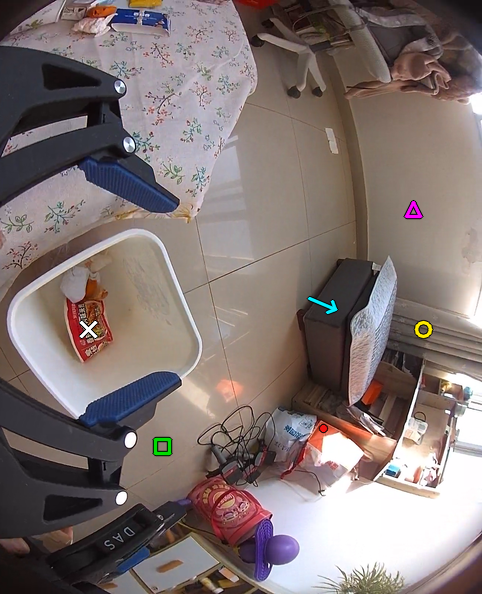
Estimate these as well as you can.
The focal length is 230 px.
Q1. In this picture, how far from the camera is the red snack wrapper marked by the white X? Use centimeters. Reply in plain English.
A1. The red snack wrapper marked by the white X lies at roughly 36.9 centimeters from the camera.

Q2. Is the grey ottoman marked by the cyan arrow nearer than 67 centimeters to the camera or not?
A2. nope

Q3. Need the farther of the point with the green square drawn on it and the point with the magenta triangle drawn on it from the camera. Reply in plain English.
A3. Of the point with the green square drawn on it and the point with the magenta triangle drawn on it, the more remote from the camera is the point with the magenta triangle drawn on it.

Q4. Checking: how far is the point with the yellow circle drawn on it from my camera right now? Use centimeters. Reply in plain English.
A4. The point with the yellow circle drawn on it sits 111.4 centimeters from the camera.

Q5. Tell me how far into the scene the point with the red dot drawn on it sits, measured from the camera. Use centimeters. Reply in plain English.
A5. The point with the red dot drawn on it has a depth from the camera of 100.3 centimeters.

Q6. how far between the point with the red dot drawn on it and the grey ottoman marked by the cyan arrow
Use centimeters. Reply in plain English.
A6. The point with the red dot drawn on it and the grey ottoman marked by the cyan arrow are 65.4 centimeters apart.

